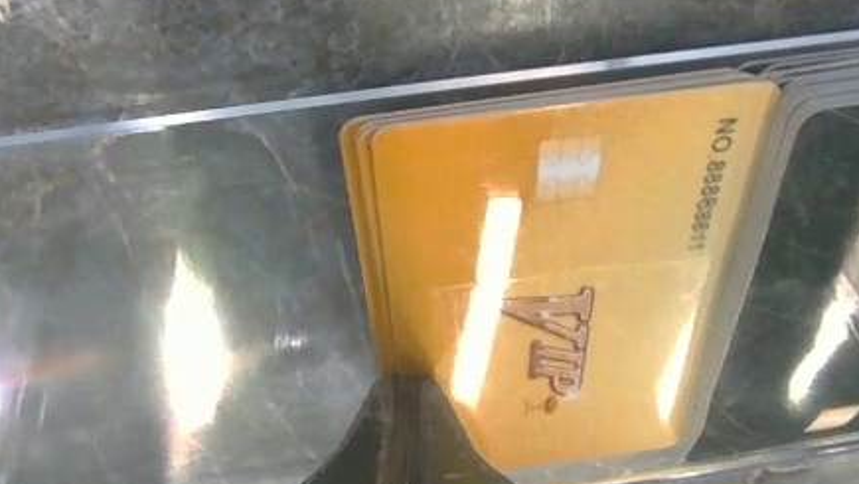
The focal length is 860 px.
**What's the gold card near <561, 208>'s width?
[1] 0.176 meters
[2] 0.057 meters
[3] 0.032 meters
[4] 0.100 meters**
[2]

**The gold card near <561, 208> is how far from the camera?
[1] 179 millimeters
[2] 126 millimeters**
[2]

